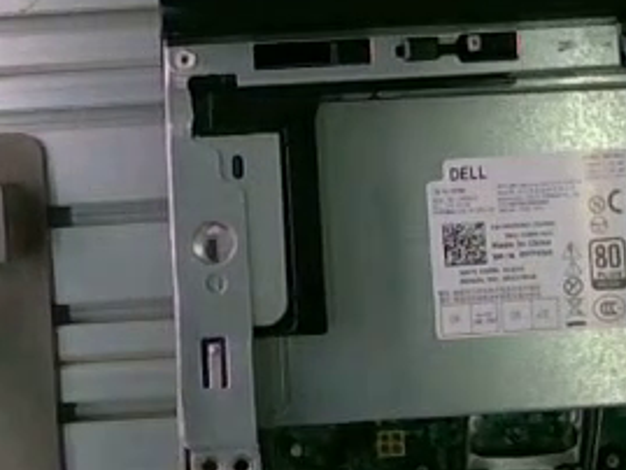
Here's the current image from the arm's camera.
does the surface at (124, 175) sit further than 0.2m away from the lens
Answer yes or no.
yes
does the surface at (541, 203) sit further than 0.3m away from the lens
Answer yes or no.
no
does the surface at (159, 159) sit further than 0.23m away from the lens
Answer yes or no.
yes
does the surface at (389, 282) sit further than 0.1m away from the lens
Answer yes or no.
yes
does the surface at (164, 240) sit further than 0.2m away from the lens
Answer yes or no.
yes
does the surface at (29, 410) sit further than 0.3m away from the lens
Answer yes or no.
yes
